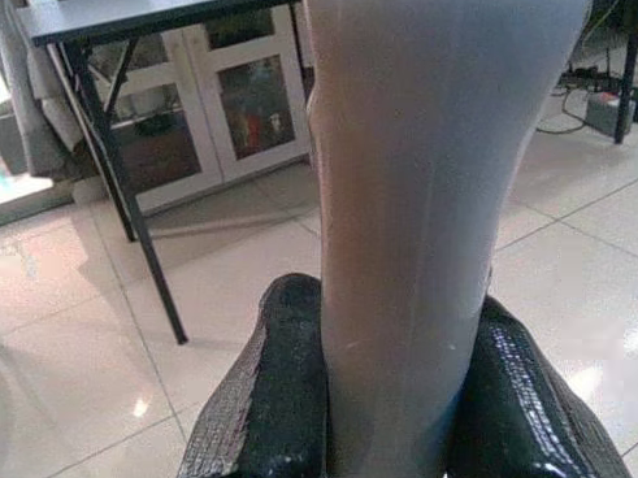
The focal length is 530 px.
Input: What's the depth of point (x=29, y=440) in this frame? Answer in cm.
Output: Close to 92.9 cm.
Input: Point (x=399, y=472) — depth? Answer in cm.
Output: About 7.2 cm from the camera.
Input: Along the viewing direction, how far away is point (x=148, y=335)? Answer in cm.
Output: Point (x=148, y=335) sits about 112.0 cm away.
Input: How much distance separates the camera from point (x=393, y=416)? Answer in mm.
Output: The depth is 66 mm.
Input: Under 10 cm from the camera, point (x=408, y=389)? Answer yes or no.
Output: yes
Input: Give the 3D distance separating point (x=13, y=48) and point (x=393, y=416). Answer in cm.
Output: 171.7 cm
